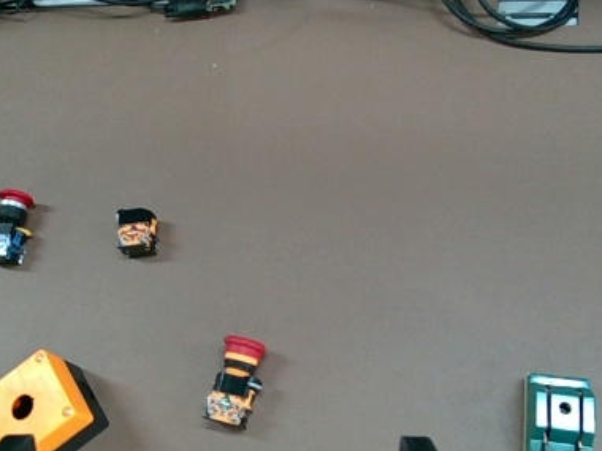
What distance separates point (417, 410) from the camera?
The camera is 508 millimetres from point (417, 410).
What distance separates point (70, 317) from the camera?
The camera is 607 millimetres from point (70, 317).
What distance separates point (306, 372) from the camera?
The camera is 538 millimetres from point (306, 372).
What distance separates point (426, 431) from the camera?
The camera is 499 millimetres from point (426, 431).
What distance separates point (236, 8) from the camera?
The camera is 752 millimetres from point (236, 8).
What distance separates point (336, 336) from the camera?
The camera is 548 millimetres from point (336, 336).
